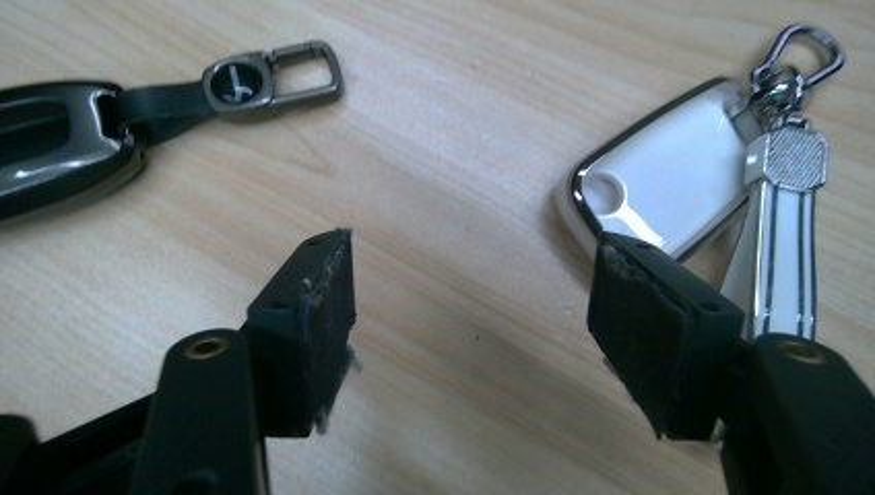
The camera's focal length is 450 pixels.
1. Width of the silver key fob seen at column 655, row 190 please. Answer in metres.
Looks like 0.040 m.
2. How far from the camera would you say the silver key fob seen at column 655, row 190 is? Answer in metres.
Looks like 0.130 m.
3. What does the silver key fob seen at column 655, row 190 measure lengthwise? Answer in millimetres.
59 mm.
